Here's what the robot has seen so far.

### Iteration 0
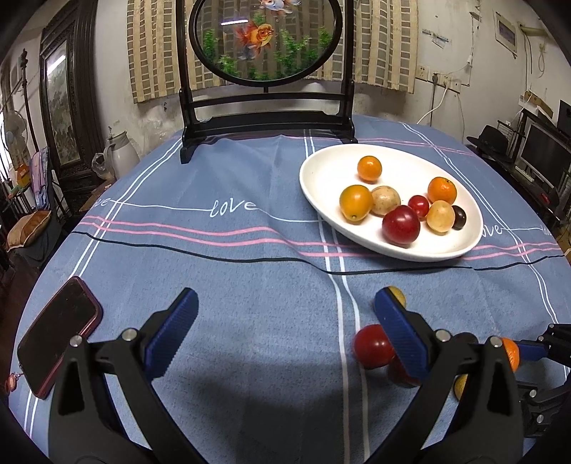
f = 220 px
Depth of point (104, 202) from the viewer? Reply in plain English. Maybe 26.5 centimeters.
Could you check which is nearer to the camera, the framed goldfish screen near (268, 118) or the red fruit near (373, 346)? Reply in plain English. The closer one is the red fruit.
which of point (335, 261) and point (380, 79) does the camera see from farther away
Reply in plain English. Point (380, 79) lies farther out.

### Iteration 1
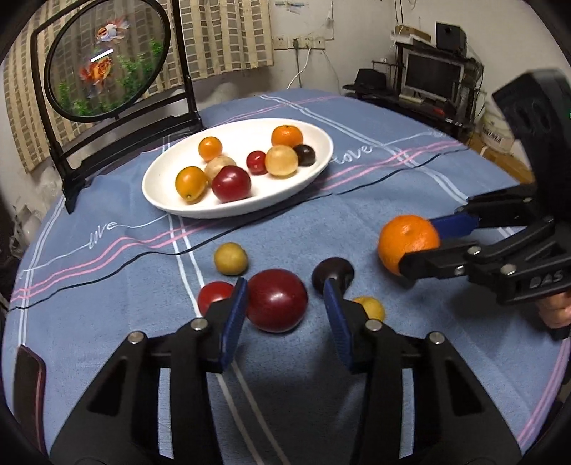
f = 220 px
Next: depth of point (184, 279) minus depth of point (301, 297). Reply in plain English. 3.9 centimeters farther.
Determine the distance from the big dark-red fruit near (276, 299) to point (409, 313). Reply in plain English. They're about 9.8 centimeters apart.
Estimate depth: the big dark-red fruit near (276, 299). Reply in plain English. Maybe 12.0 centimeters.

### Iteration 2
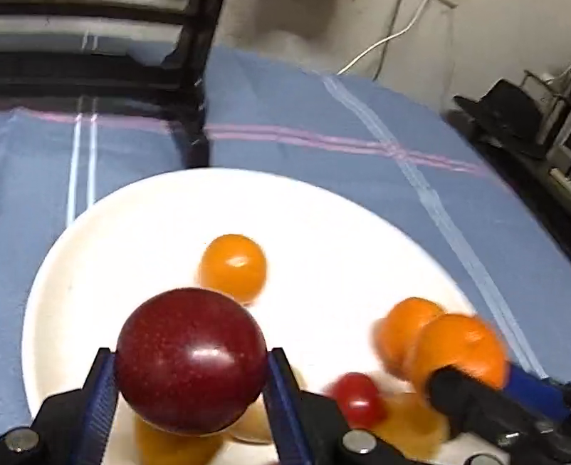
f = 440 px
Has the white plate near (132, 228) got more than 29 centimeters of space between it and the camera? no
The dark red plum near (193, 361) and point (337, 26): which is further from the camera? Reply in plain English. That's point (337, 26).
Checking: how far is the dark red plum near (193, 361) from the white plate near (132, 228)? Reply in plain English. Best guess: 14.3 centimeters.
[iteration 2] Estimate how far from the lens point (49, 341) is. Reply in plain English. That's 15.6 centimeters.
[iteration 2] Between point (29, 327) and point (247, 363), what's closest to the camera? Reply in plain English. Point (247, 363) is closer to the camera.
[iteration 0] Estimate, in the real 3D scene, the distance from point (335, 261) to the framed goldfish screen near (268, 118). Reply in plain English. Roughly 35.5 centimeters in a straight line.
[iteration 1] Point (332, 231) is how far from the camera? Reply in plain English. I'd say 19.7 centimeters.
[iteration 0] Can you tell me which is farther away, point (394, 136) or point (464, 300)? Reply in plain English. Point (394, 136), it's more distant.
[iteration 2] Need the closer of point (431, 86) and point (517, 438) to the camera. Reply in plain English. Point (517, 438), by the look of it.
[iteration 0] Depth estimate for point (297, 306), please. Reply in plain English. Point (297, 306) sits about 17.0 centimeters away.
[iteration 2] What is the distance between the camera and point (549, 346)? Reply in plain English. Estimated at 32.1 centimeters.
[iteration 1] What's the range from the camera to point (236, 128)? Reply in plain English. The camera is 35.5 centimeters from point (236, 128).
